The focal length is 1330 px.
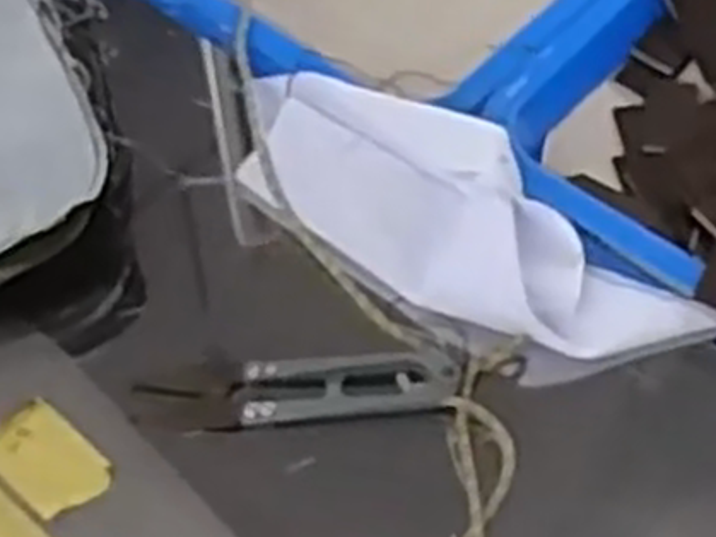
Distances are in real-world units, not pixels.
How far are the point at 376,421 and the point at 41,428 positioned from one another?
10.4 centimetres

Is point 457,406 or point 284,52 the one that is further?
point 284,52

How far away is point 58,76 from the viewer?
1.513ft

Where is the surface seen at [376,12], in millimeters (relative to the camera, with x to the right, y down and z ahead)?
(8, -108, 557)

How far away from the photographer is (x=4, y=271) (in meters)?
0.444

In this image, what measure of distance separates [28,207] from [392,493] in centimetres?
14.7

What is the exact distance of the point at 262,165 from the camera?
481 millimetres

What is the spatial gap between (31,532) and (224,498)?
0.185ft

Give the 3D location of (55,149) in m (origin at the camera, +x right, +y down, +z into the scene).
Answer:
(-0.098, -0.039, 0.445)

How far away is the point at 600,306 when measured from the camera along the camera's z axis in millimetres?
442

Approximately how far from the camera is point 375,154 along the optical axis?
1.577 feet

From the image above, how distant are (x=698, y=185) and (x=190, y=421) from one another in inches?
7.75

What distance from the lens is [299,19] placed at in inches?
21.77

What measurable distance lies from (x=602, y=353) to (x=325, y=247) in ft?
0.339

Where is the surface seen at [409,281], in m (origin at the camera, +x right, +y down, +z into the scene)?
(0.018, 0.004, 0.457)

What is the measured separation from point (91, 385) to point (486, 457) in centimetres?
12.9

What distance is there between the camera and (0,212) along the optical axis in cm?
43.6

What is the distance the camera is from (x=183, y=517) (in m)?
0.414

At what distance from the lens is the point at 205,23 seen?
0.538 meters
